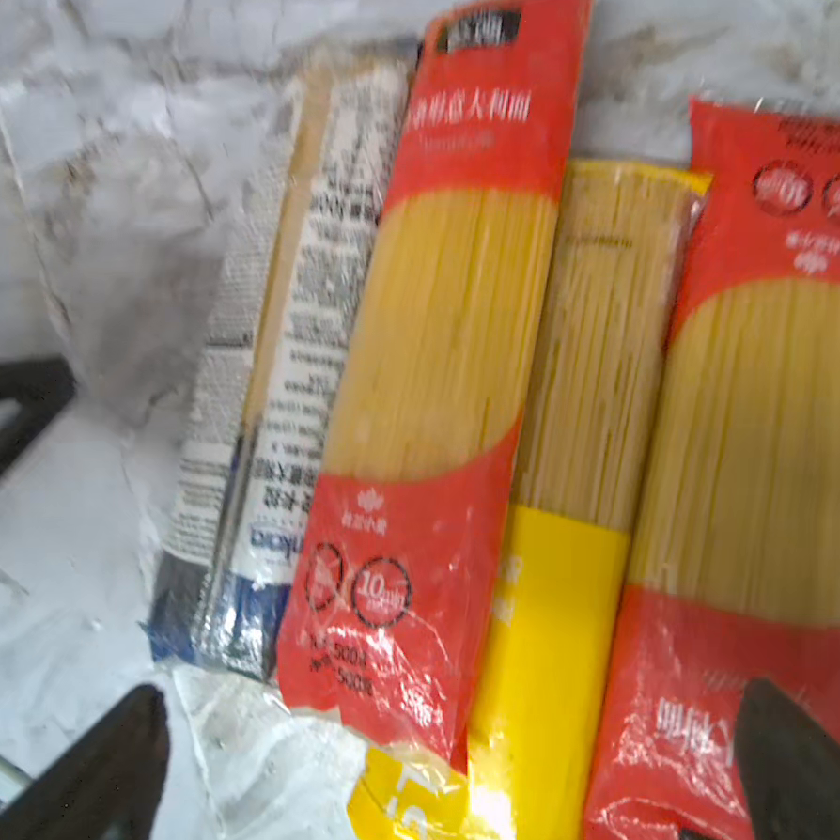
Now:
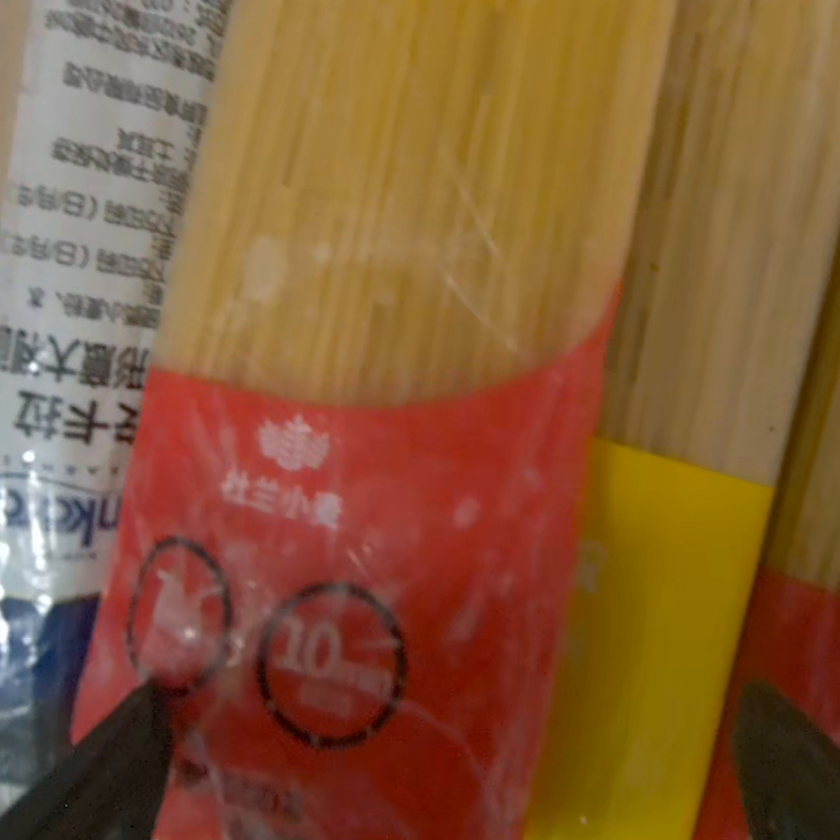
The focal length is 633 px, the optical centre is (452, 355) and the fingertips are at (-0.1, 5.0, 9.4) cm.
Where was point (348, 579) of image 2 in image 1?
[388, 555]
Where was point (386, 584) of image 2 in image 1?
[404, 557]
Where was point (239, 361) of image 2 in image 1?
[352, 467]
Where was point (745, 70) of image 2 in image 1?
[585, 324]
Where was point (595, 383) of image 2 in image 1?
[502, 471]
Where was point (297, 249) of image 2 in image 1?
[376, 419]
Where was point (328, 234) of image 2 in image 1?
[388, 412]
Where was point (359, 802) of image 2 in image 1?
[388, 655]
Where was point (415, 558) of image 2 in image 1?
[417, 546]
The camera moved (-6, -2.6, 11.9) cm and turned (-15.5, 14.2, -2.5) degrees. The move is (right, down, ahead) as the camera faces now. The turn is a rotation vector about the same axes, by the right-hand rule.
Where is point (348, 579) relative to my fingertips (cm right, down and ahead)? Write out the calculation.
In image 1: (388, 555)
Lens distortion: small
Without the rotation = (388, 555) rotated by (15.5, -14.2, 2.5) degrees = (223, 376)
Parallax in y = 376 - 579 = -203 px
Pixels from centre = 376 - 355 = 21 px
Depth = (focal length × move down - pixels from centre × move ahead) / parallax = (633 × (-2.6) - 21 × 11.9) / (-203) = (-1645.8 - 249.9) / (-203) = -1895.7 / (-203) = 9.3 cm
Right of the camera ≈ -1.5 cm
Down from the camera ≈ 3.1 cm
From the fingertips = (right, down, depth) - fingertips = (-1.5, 3.1, 9.3) - (-0.1, 5.0, 9.4) = (-1.4, -1.9, -0.1) cm
Would closing now pinch that exact spot? maybe
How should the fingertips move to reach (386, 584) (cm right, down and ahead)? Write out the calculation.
In image 1: (404, 557)
Lens distortion: small
Without the rotation = (404, 557) rotated by (15.5, -14.2, 2.5) degrees = (240, 378)
Parallax in y = 378 - 584 = -206 px
Pixels from centre = 378 - 355 = 23 px
Depth = (focal length × move down - pixels from centre × move ahead) / parallax = (633 × (-2.6) - 23 × 11.9) / (-206) = (-1645.8 - 273.7) / (-206) = -1919.5 / (-206) = 9.3 cm
Right of the camera ≈ -1.0 cm
Down from the camera ≈ 3.2 cm
From the fingertips = (right, down, depth) - fingertips = (-1.0, 3.2, 9.3) - (-0.1, 5.0, 9.4) = (-0.9, -1.8, -0.1) cm
Would closing now pinch that exact spot? maybe
